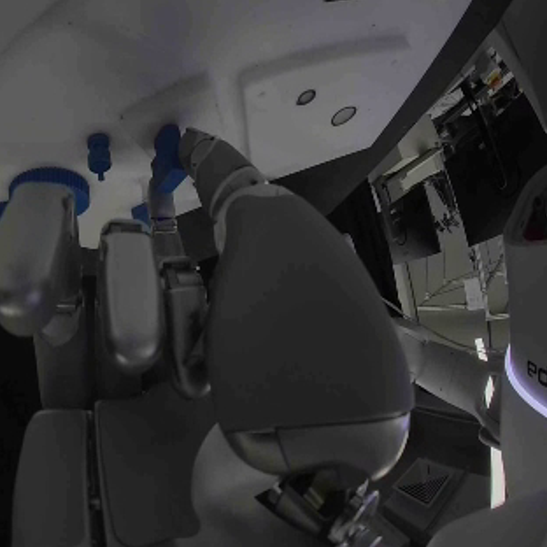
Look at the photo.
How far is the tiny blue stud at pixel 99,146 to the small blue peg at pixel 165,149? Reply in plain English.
Roughly 4.0cm.
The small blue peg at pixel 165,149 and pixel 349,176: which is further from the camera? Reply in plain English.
Farther: pixel 349,176
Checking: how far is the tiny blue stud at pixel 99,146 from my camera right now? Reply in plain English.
The camera is 9.8cm from the tiny blue stud at pixel 99,146.
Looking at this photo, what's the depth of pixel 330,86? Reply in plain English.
Approximately 12.9cm.
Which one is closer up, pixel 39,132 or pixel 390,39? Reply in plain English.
Closer: pixel 39,132
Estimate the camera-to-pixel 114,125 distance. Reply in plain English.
It's 9.8cm away.
